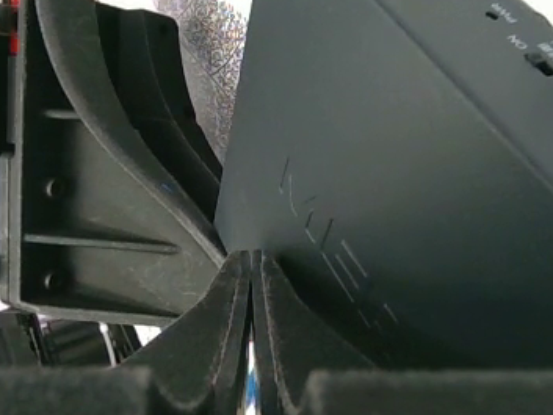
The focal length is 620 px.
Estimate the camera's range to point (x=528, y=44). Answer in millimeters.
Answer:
89
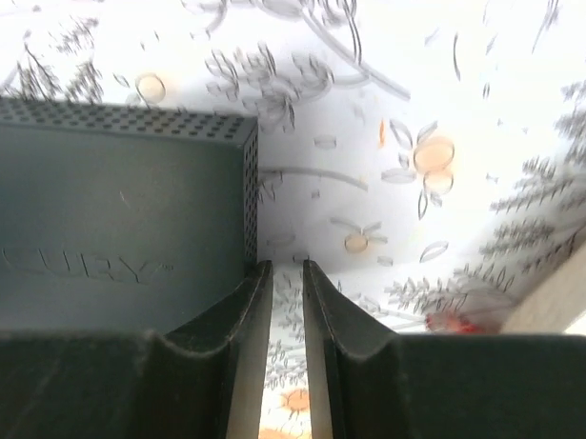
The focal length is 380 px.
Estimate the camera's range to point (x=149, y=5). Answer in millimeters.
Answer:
105
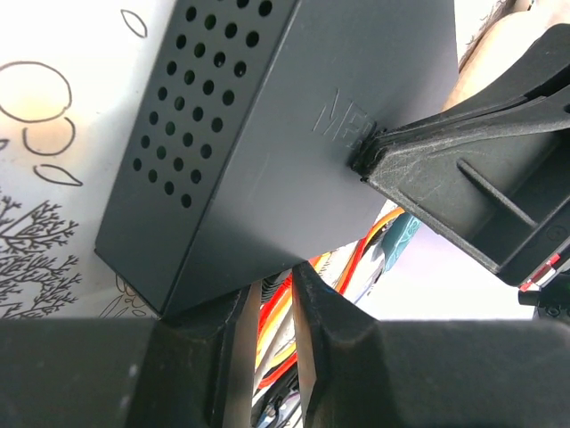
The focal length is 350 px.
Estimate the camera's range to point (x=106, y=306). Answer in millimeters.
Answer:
93
